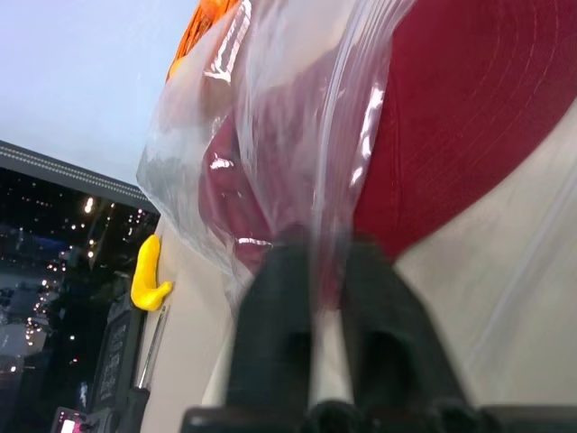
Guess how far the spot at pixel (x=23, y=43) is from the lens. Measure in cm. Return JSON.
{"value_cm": 64.9}
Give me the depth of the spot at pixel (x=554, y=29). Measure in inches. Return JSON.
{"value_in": 4.7}
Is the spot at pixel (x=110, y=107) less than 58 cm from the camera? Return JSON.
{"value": false}
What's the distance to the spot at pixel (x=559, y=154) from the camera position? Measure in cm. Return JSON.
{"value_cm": 12.5}
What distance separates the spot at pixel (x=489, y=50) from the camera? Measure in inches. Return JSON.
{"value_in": 4.8}
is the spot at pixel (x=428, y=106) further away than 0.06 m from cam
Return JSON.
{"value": true}
